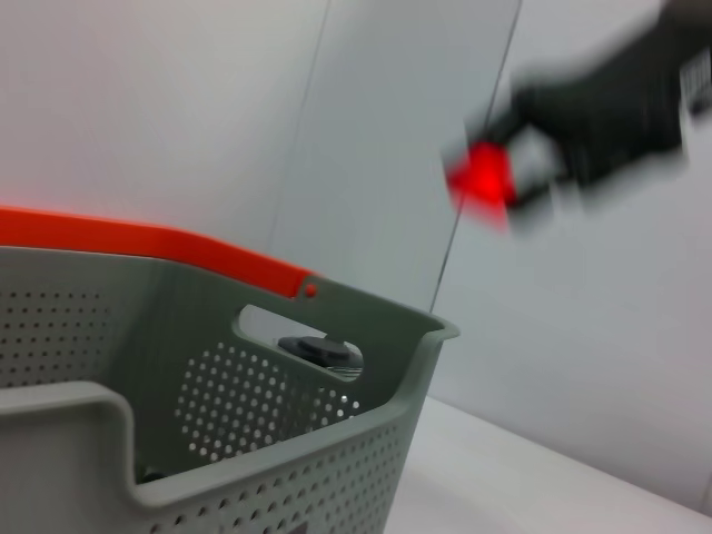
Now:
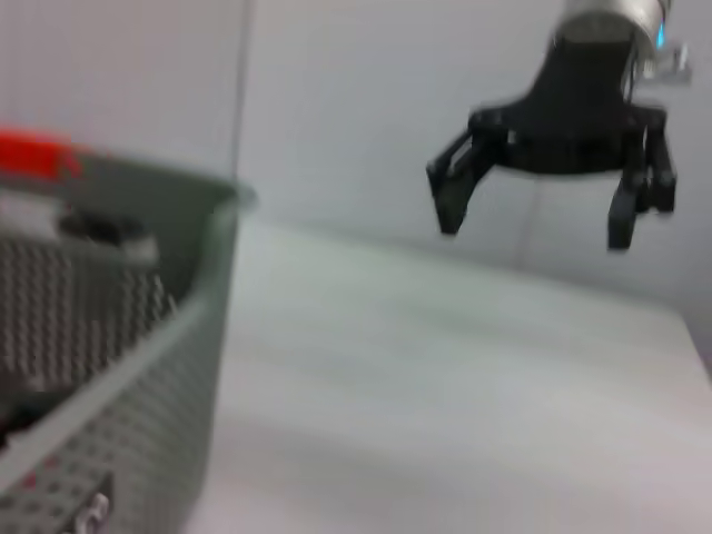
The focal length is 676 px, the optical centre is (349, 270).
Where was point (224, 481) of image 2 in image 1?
out of view
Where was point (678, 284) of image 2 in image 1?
out of view
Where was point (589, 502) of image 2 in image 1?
out of view
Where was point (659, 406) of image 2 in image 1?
out of view
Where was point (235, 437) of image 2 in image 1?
out of view
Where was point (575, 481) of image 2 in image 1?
out of view
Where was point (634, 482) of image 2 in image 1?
out of view
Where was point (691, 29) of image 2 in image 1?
out of view
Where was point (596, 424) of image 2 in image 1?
out of view
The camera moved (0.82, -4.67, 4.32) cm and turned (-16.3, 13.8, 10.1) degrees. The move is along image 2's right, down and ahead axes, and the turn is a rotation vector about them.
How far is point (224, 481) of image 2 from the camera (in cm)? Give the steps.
Match in image 1: out of view, so can't triangulate
Depth by eye ≈ 42.4 cm
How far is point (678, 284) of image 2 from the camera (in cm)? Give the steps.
Match in image 1: out of view, so can't triangulate
Depth by eye ≈ 84.2 cm
